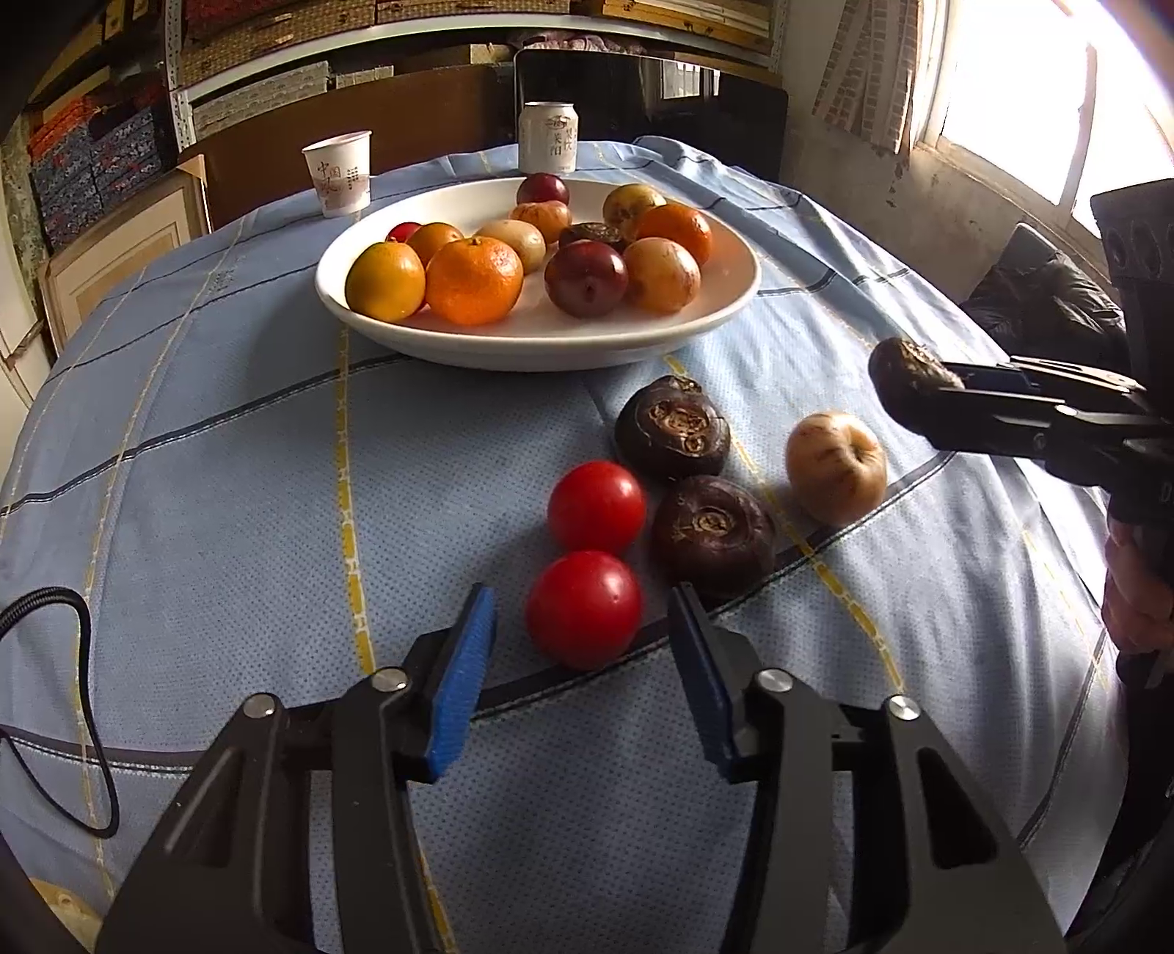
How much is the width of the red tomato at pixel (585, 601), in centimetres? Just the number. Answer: 3
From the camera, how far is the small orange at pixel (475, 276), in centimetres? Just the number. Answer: 18
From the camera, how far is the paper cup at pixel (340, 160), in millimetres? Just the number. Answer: 304
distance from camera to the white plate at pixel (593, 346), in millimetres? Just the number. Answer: 158
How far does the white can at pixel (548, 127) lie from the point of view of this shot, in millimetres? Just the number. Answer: 366
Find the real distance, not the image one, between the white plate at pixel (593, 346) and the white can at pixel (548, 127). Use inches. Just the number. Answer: 15
